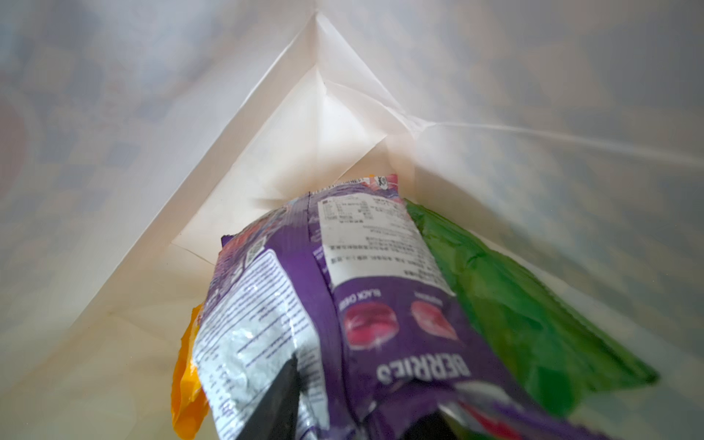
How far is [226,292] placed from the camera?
0.099 metres

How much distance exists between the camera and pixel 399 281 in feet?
0.264

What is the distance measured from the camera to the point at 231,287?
99 mm

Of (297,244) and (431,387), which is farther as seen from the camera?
(297,244)

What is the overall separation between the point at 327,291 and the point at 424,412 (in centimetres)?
3.9

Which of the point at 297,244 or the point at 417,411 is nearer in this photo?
the point at 417,411

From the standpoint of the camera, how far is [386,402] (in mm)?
61

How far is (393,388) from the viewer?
62 mm

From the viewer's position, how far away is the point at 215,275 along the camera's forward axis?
11.6 centimetres

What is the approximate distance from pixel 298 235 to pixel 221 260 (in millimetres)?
42

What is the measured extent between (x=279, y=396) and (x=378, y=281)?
4.2cm

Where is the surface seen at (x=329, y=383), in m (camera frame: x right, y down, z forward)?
(-0.004, 0.039, 0.068)

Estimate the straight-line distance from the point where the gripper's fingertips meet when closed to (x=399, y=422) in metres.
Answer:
0.040

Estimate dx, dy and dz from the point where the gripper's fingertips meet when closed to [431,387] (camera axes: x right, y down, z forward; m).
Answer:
(0.022, -0.015, -0.034)

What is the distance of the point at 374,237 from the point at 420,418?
51 mm

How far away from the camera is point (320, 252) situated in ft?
0.287

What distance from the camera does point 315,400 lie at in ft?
0.224

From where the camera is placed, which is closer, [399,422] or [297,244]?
[399,422]

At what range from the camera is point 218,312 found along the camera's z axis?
94mm

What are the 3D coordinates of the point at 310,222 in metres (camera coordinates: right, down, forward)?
(-0.014, -0.004, 0.098)

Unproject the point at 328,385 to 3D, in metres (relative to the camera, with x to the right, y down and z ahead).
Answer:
(-0.005, 0.039, 0.068)

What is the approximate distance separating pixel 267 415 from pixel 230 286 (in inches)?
1.97

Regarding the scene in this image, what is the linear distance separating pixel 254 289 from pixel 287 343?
24mm
